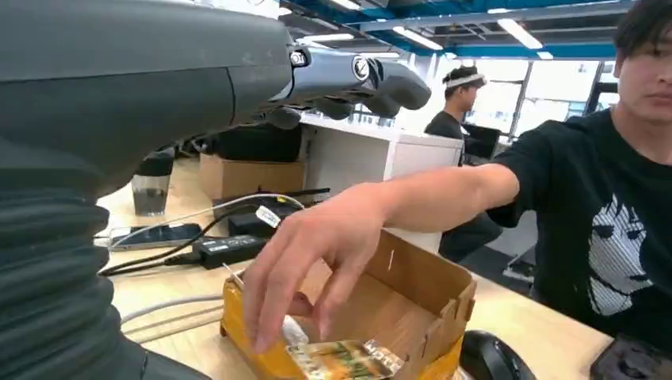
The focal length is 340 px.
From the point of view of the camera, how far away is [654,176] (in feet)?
1.773

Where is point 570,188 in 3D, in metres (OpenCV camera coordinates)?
(0.408, -0.007, 0.597)

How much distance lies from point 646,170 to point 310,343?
59.8cm

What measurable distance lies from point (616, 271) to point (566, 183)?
0.555ft

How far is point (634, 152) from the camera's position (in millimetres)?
555

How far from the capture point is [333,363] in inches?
11.95

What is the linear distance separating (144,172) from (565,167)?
2.698ft

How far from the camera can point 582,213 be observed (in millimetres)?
595

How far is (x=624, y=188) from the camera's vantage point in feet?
1.848

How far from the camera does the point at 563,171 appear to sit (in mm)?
600

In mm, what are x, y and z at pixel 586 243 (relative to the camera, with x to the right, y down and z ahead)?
(439, 92, 600)

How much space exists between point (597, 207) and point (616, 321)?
0.208 meters

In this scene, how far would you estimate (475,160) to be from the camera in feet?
9.074

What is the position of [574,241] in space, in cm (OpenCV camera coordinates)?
(42.8, 9.2, 61.8)

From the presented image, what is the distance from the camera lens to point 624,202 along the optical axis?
0.562 metres

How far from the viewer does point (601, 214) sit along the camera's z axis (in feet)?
1.898

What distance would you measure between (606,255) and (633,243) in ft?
0.141
